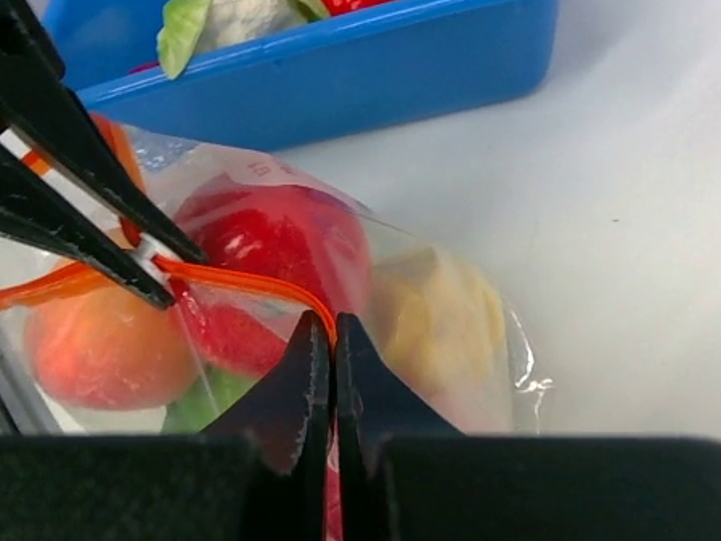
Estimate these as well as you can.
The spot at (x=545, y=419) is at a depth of 35.1 cm.
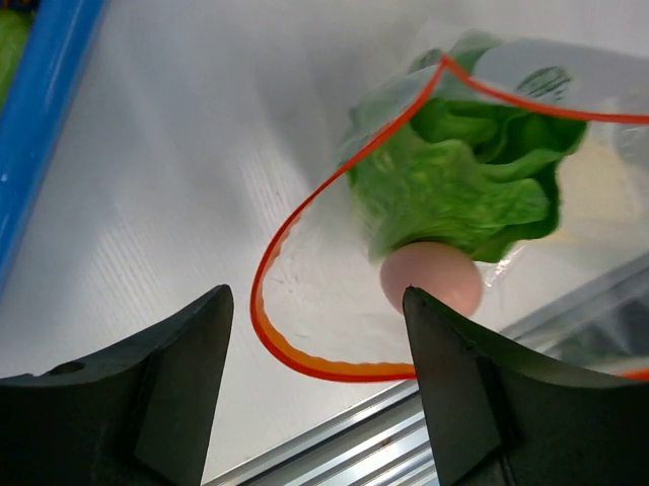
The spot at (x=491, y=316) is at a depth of 40.5 cm.
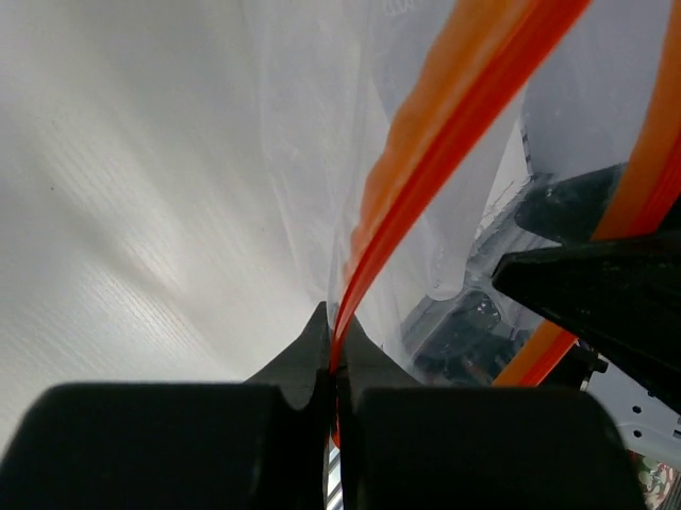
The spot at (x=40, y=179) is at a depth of 20.6 cm.
